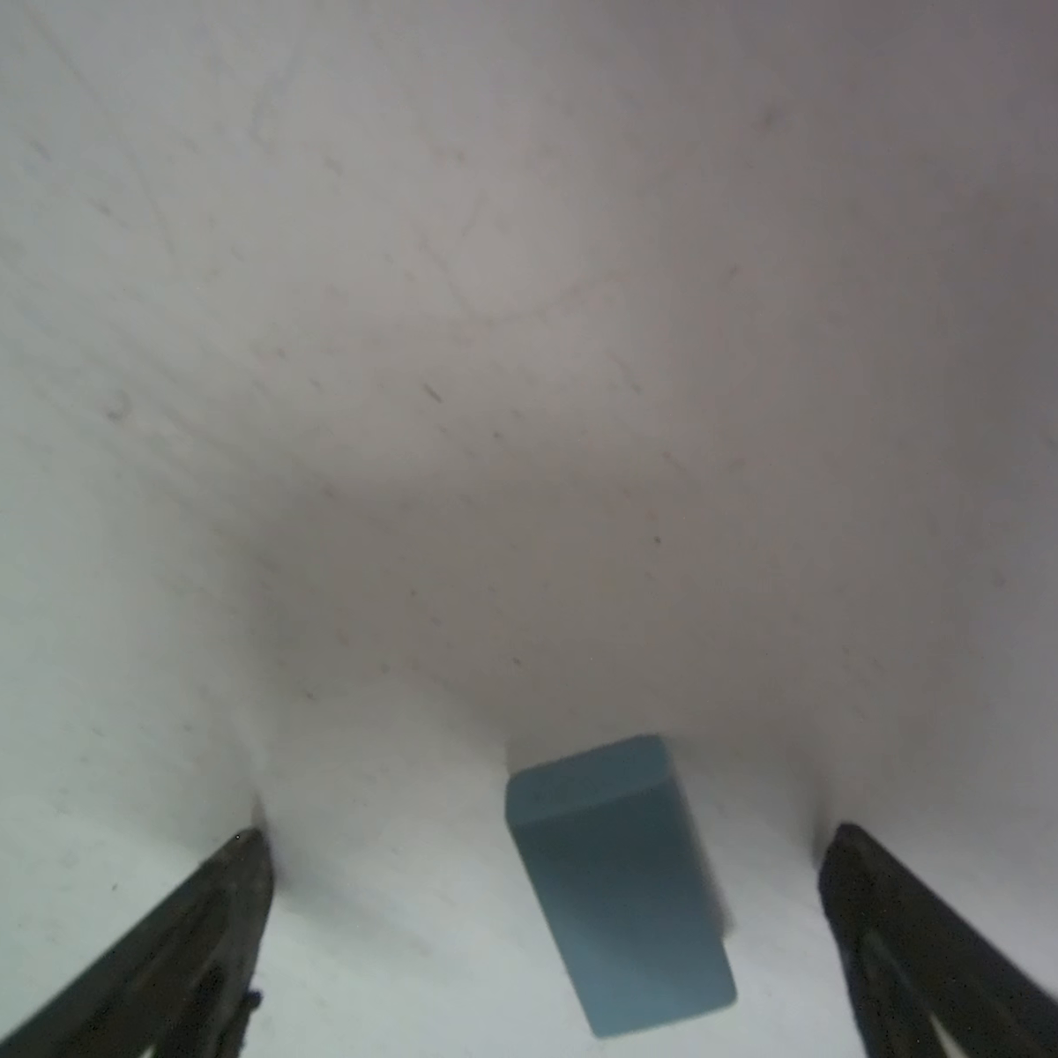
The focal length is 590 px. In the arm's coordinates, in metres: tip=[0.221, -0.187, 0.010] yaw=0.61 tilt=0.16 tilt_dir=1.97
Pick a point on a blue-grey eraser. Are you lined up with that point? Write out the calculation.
Blue-grey eraser: at (614, 898)
Where the gripper would land: (552, 856)
Offset right in the image ≈ 0.009 m
Offset up in the image ≈ -0.001 m
Image right, in the arm's axes = (cos(yaw), sin(yaw)) = (cos(0.61), sin(0.61)) = (0.820, 0.573)
Image up, in the arm's axes = (-sin(yaw), cos(yaw)) = (-0.573, 0.820)
Move = offset right · image right + offset up · image up = 0.009 · (0.820, 0.573) + (-0.001) · (-0.573, 0.820) = (0.008, 0.004) m
New position = tip + move = (0.221, -0.187) + (0.008, 0.004) = (0.229, -0.183) m
Length of the move = √(0.008² + 0.004²) = 0.009 m
Lined up (within 0.02 m)? 0.009 < 0.02, so yes
